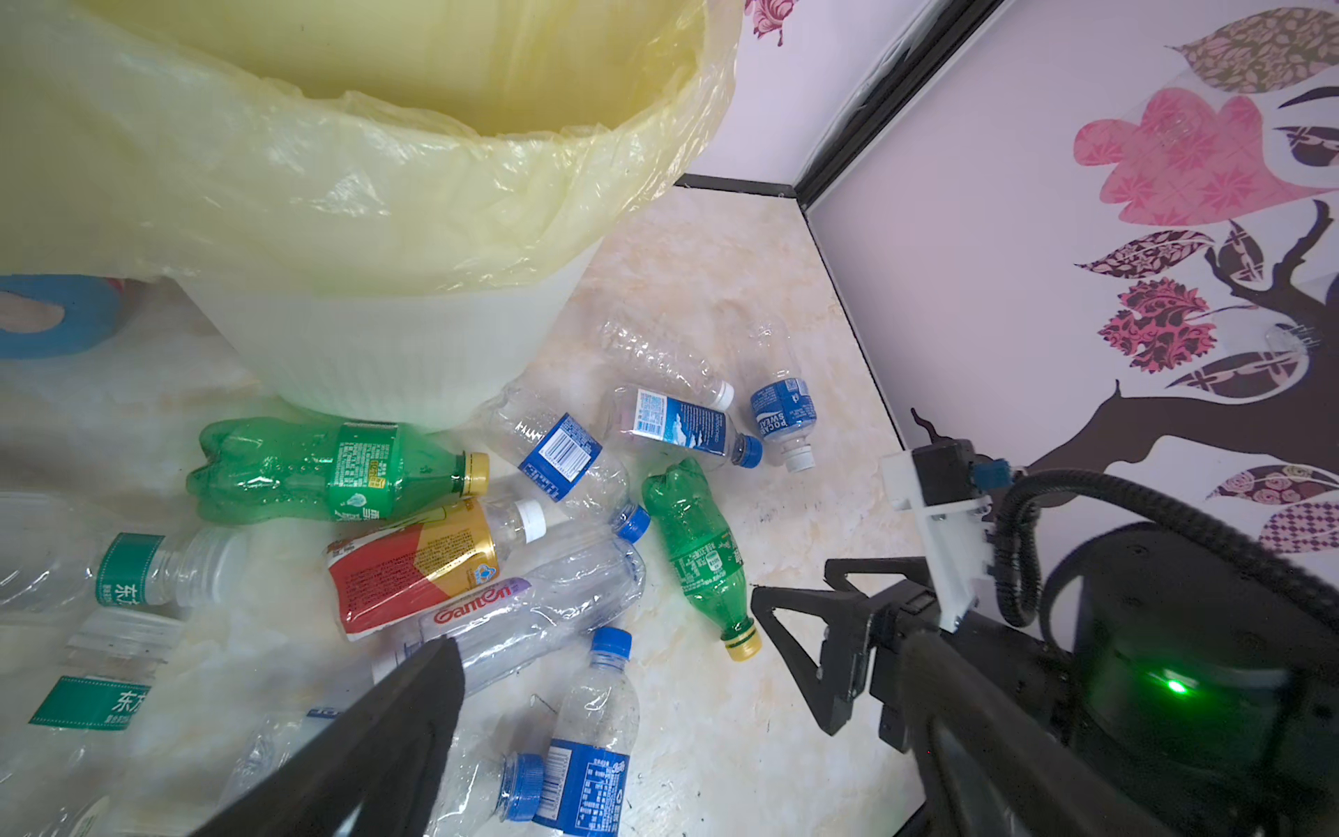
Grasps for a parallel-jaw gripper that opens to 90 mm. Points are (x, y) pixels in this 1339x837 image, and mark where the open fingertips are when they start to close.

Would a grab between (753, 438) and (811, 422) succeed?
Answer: Yes

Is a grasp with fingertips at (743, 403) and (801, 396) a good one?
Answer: Yes

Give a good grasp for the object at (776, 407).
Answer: [[765, 382], [776, 451]]

